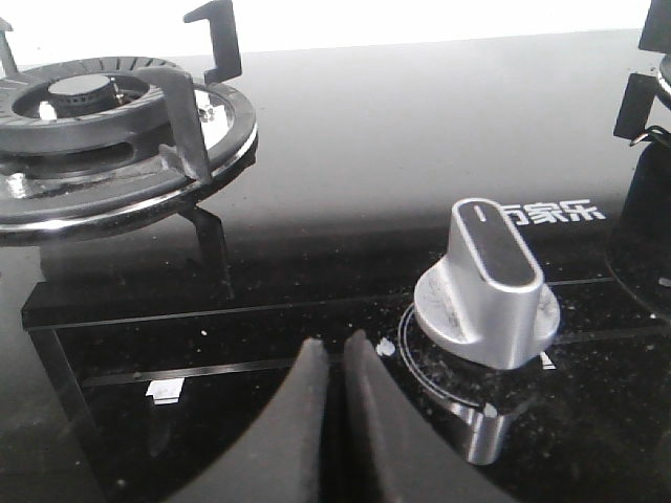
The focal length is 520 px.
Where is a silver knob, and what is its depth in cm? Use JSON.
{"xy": [485, 304], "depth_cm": 14.0}
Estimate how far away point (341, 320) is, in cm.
18.5
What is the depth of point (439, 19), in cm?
56.4
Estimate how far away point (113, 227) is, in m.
0.25
